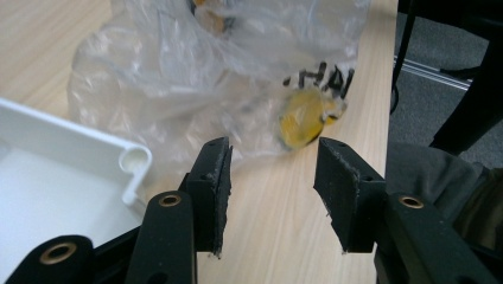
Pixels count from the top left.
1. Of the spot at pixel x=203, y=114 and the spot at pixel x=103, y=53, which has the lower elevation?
The spot at pixel x=203, y=114
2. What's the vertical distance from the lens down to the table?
8.5 in
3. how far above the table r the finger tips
4.6 in
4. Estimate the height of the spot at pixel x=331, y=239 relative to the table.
0.0 in
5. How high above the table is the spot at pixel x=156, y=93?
3.3 in
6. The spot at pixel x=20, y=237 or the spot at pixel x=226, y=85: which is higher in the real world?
The spot at pixel x=226, y=85
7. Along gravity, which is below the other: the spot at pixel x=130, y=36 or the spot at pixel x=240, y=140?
The spot at pixel x=240, y=140
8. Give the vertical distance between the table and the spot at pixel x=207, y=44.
3.3 in
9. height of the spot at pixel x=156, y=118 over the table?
2.3 in
